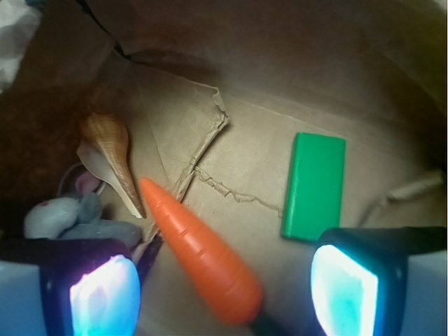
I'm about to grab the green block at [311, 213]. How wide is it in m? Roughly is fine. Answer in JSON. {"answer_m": 0.03}
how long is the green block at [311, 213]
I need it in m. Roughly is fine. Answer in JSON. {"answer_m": 0.06}
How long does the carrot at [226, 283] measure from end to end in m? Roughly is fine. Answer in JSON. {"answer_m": 0.10}
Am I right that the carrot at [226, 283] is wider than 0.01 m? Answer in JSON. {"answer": true}
